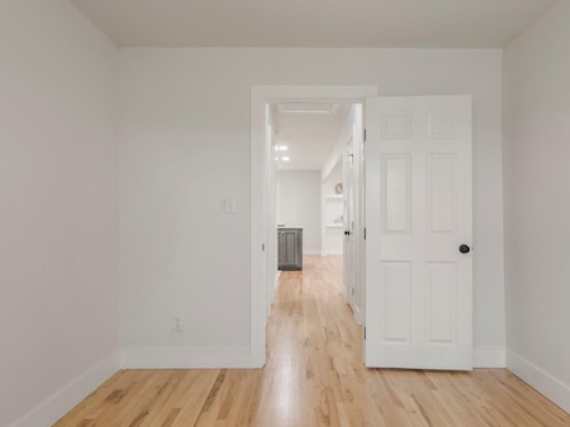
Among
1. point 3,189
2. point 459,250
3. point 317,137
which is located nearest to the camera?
point 3,189

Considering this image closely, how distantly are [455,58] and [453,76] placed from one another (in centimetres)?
14

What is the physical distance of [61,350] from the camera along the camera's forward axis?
2298 millimetres

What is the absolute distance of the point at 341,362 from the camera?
297 cm

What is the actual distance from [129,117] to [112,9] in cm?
79

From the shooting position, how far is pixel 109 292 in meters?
2.85

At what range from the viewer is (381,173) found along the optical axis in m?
2.85

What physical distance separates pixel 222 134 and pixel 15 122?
52.9 inches

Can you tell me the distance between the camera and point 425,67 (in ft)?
9.54

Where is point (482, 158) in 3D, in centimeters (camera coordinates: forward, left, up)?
(285, -160, 45)

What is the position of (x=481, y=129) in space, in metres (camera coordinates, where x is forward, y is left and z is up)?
(2.87, -1.59, 0.68)

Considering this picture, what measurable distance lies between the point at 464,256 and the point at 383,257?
61 centimetres

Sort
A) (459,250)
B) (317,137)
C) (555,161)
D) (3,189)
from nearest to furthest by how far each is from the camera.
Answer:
(3,189) → (555,161) → (459,250) → (317,137)

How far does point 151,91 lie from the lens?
9.91ft

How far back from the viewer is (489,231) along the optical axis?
2.84 meters

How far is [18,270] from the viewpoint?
78.6 inches

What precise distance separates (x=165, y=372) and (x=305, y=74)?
2583 mm

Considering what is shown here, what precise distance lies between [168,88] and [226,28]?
0.69m

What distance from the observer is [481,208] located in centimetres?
285

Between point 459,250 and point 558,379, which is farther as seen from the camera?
point 459,250

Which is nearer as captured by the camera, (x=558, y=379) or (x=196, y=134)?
(x=558, y=379)

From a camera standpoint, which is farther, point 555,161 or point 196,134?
point 196,134

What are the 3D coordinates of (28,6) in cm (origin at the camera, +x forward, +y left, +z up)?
(209, 137, 111)
